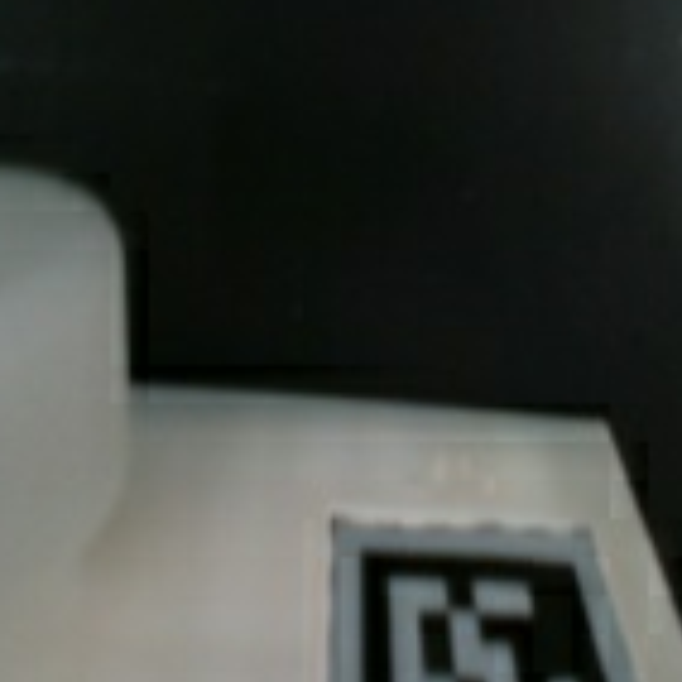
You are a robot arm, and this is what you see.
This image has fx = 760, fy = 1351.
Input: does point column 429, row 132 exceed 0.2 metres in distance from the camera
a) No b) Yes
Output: a
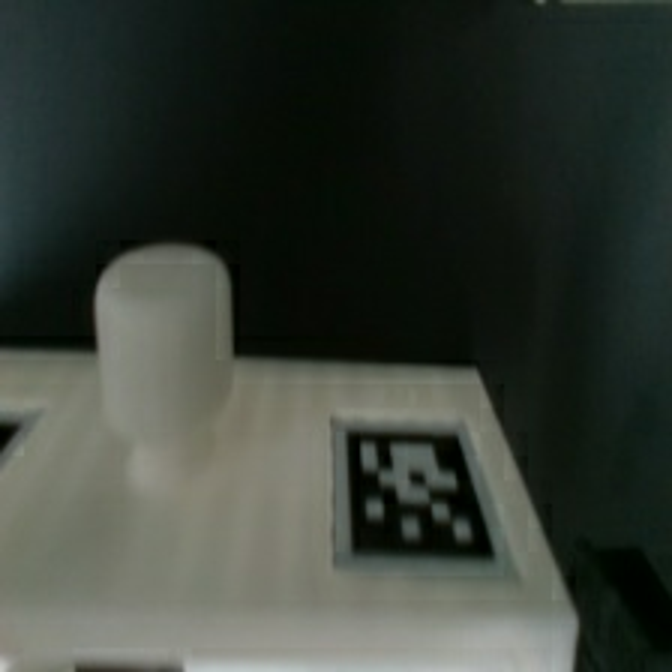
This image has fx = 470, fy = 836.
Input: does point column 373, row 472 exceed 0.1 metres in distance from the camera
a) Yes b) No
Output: b
